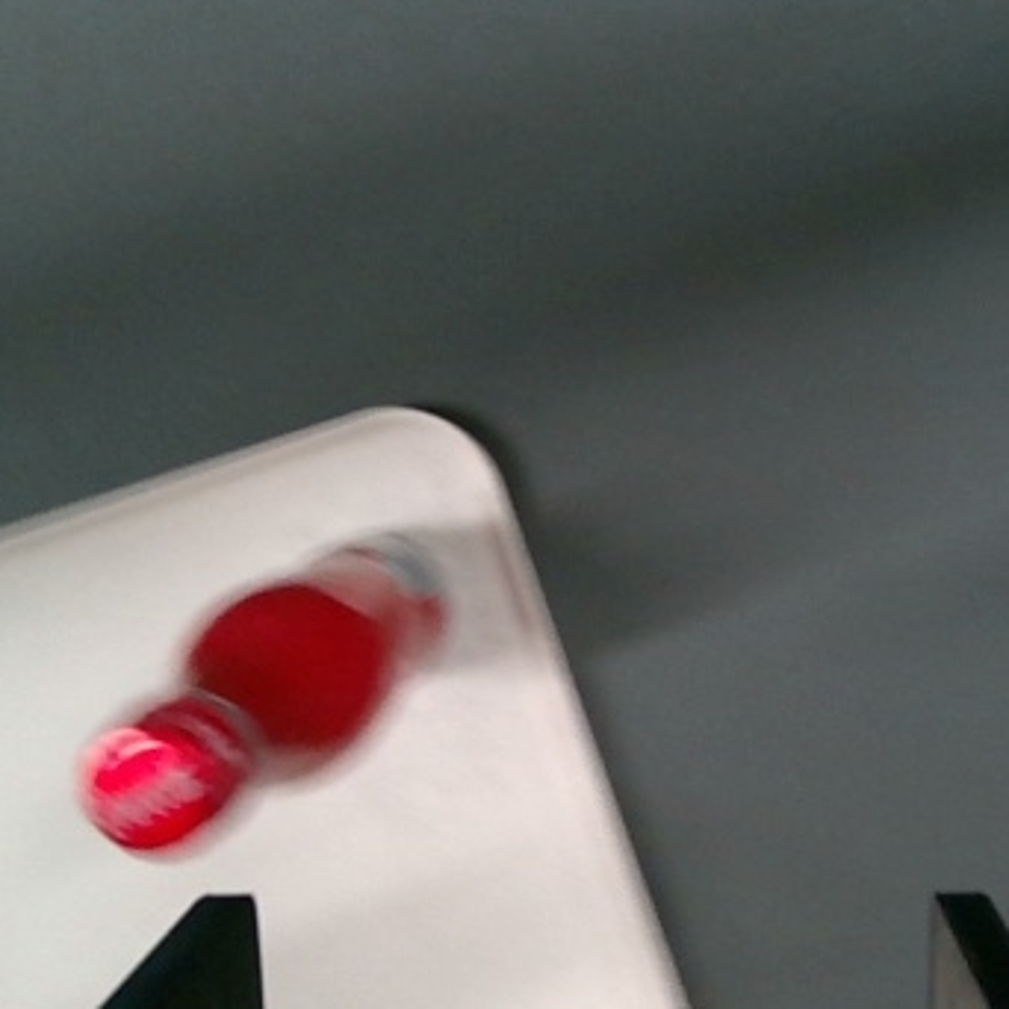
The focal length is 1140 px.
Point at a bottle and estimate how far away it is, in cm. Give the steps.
Pixel: (296, 665)
Endpoints: (216, 614), (300, 770)
Size in the image = sqrt((300 - 216)^2 + (770 - 614)^2) = 177 px
Physical size ≈ 3.9 cm
Depth = focal length * physical size / size in the image = 1140 * 3.9 / 177 = 25.1 cm
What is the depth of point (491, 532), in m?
0.375
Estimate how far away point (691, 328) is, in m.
0.376
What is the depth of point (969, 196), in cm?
37.4
